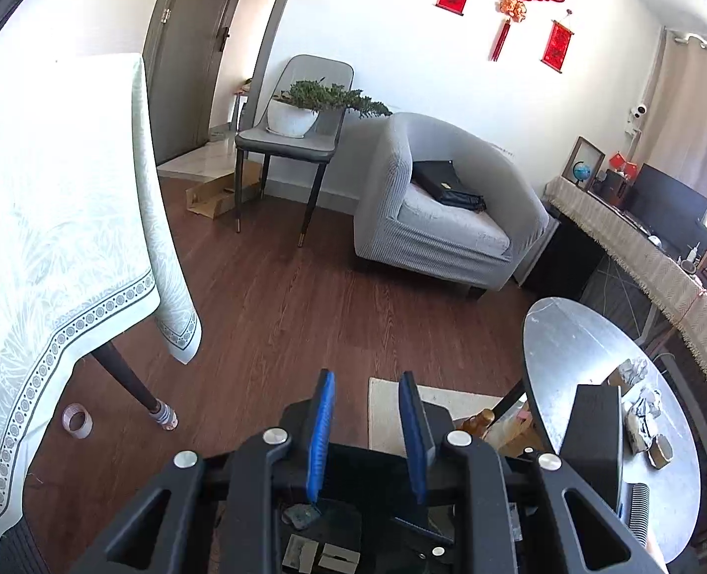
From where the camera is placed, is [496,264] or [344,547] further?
[496,264]

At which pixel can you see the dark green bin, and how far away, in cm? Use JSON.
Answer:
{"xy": [349, 549], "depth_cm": 45.6}

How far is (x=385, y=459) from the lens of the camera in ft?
1.321

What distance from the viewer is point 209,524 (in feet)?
0.176

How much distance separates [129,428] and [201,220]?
1.015 meters

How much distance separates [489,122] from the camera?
1343mm

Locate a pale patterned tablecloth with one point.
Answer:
[46, 221]

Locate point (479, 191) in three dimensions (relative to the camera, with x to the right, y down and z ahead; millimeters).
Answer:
(587, -456, 1303)

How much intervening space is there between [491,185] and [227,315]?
1.226 meters

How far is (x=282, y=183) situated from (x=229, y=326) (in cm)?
101.0

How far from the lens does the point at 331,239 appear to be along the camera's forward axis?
143.1 cm

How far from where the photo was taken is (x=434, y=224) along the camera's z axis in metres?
1.047

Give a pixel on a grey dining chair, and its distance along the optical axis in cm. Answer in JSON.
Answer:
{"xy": [287, 143], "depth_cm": 107.4}

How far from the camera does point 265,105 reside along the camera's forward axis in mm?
1360

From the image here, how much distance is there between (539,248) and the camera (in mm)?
1496

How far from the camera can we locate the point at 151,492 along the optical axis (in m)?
0.049

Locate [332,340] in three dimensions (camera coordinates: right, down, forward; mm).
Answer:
(-67, 167, 943)

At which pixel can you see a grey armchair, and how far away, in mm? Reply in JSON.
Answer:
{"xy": [444, 211], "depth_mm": 1086}

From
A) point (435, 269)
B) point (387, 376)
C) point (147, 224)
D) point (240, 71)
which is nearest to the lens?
point (147, 224)

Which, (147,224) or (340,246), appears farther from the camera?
(340,246)

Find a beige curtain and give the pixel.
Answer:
(682, 103)

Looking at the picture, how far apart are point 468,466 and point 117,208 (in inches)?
12.75
